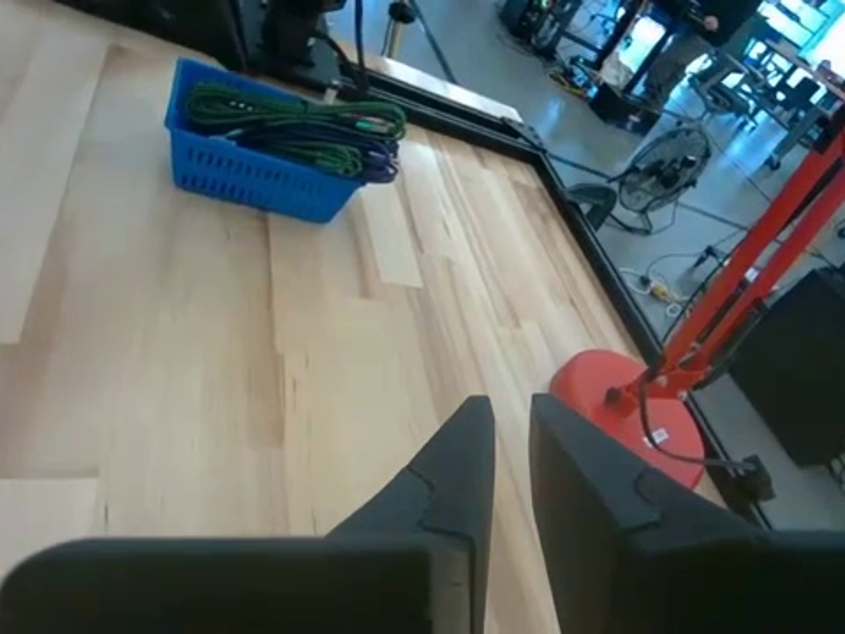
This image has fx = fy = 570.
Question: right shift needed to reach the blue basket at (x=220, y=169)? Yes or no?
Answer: No

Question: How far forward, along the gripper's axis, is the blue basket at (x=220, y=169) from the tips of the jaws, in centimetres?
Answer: 33.9

